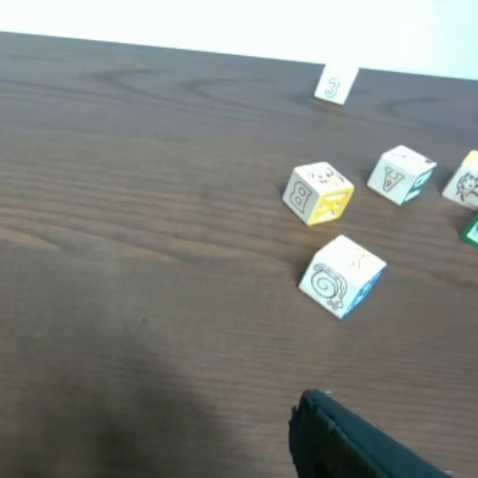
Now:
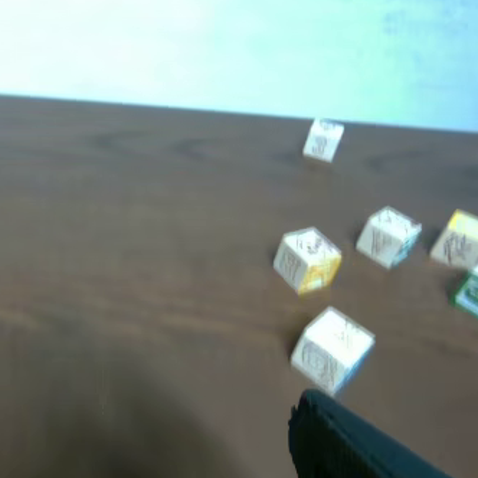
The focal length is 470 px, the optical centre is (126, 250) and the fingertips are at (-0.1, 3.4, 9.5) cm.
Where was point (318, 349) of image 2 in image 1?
[328, 270]
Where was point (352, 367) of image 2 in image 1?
[361, 290]
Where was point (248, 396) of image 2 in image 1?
[255, 318]
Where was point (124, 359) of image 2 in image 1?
[131, 279]
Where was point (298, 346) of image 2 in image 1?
[308, 269]
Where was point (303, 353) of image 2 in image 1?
[312, 277]
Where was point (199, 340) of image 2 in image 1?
[207, 265]
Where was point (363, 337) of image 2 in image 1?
[374, 262]
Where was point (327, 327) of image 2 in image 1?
[338, 252]
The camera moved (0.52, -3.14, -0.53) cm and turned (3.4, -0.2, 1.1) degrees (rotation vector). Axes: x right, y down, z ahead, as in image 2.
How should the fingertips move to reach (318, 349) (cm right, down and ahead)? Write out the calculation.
In image 1: (328, 270)
Lens distortion: small
With the camera's turn undone = (328, 270) rotated by (-3.4, 0.2, -1.1) degrees = (331, 294)
Disparity in y = 294 - 349 = -55 px
Pixels from centre = 294 - 250 = 44 px
Depth = (focal length × move down - pixels from centre × move ahead) / disparity = (470 × (-3.14) - 44 × (-0.53)) / (-55) = (-1475.8 - (-23.32)) / (-55) = -1452.48 / (-55) = 26.4 cm
Right of the camera = (x - centre x) × depth / focal length = (318 - 126) × 26.4 / 470 = 10.8 cm
Down from the camera = (y - centre y) × depth / focal length = (349 - 250) × 26.4 / 470 = 5.6 cm
From the fingertips = (right, down, depth) - fingertips = (10.8, 5.6, 26.4) - (-0.1, 3.4, 9.5) = (10.9, 2.2, 16.9) cm
Would closing now pinch that exact spot? no
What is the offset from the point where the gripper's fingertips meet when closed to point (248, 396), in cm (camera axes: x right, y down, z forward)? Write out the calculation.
In image 1: (255, 318)
Lens distortion: small
With the camera's turn undone = (255, 318) rotated by (-3.4, 0.2, -1.1) degrees = (260, 344)
Disparity in y = 344 - 396 = -52 px
Pixels from centre = 344 - 250 = 94 px
Depth = (focal length × move down - pixels from centre × move ahead) / disparity = (470 × (-3.14) - 94 × (-0.53)) / (-52) = (-1475.8 - (-49.82)) / (-52) = -1425.98 / (-52) = 27.4 cm
Right of the camera = (x - centre x) × depth / focal length = (248 - 126) × 27.4 / 470 = 7.1 cm
Down from the camera = (y - centre y) × depth / focal length = (396 - 250) × 27.4 / 470 = 8.5 cm
From the fingertips = (right, down, depth) - fingertips = (7.1, 8.5, 27.4) - (-0.1, 3.4, 9.5) = (7.2, 5.1, 17.9) cm
Would closing now pinch that exact spot? no
